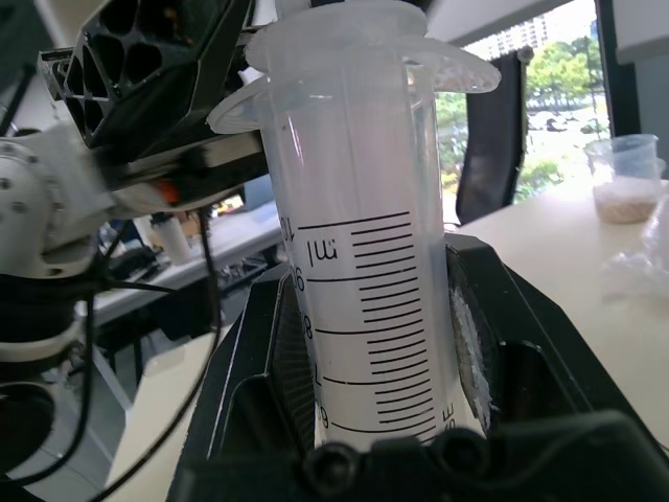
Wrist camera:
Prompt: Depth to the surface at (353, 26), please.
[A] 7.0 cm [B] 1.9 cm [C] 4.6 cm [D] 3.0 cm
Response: A

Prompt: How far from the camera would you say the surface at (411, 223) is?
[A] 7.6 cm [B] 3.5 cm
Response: A

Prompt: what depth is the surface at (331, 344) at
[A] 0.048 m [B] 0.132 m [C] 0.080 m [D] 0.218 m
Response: C

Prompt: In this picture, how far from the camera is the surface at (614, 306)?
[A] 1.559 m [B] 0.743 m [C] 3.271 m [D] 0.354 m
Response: D

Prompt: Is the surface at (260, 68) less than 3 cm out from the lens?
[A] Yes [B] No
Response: B

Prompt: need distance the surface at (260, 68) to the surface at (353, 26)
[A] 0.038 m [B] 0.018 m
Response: B

